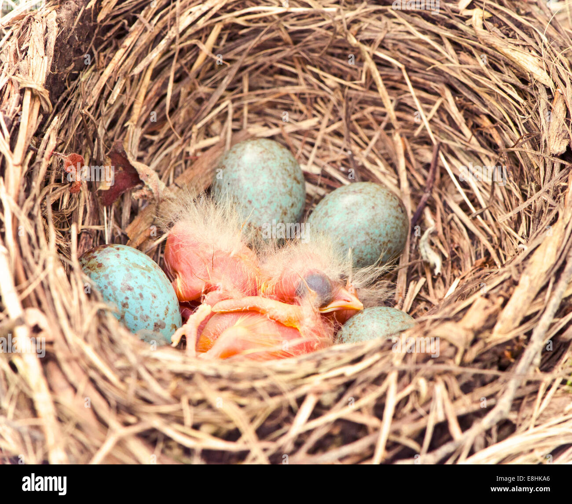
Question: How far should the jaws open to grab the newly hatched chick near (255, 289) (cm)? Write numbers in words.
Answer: three centimetres

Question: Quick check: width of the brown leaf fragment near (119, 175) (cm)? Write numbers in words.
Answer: one centimetre

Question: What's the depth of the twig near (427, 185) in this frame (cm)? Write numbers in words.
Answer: twenty centimetres

